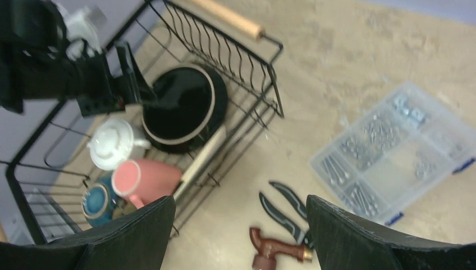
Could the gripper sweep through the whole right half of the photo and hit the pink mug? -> no
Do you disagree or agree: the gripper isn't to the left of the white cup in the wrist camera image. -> agree
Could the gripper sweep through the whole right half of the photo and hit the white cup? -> no
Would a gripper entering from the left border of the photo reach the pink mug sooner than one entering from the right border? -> yes
